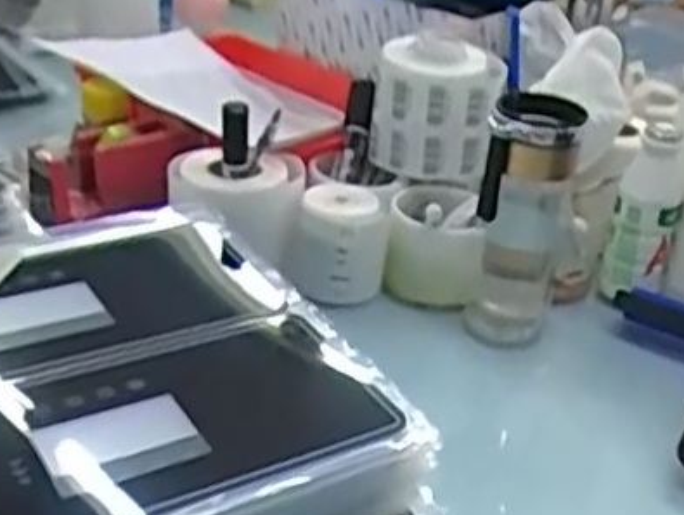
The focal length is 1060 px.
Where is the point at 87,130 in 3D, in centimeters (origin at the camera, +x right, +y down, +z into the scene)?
(-21.3, -10.6, 90.3)

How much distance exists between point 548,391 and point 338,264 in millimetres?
242

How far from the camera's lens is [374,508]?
59.0 cm

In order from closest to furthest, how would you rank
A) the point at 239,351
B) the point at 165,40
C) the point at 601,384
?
the point at 239,351, the point at 601,384, the point at 165,40

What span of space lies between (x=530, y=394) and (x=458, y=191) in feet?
0.64

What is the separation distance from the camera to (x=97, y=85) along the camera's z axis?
936mm

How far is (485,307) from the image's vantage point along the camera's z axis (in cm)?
79.8

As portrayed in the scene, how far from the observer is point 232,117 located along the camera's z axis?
79.1 centimetres

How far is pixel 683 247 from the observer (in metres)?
0.84

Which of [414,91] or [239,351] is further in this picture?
[414,91]

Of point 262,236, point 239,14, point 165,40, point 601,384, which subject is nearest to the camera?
point 262,236

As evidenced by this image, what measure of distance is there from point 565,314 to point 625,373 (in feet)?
0.26

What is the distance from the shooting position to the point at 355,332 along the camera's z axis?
854 mm

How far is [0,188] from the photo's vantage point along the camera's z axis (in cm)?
83.3

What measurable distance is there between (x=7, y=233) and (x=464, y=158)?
35.3 cm

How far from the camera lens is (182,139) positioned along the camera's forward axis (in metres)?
0.89

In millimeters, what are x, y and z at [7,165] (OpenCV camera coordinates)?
(-305, -84, 988)

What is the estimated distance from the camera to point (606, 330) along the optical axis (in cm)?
86.5

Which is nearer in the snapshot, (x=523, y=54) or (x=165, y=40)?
(x=523, y=54)

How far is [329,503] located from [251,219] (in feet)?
0.95

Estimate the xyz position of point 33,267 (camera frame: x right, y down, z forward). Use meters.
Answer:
(-0.196, 0.007, 0.688)

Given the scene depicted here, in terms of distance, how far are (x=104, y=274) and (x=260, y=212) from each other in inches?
5.60

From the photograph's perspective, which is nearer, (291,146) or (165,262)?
(165,262)
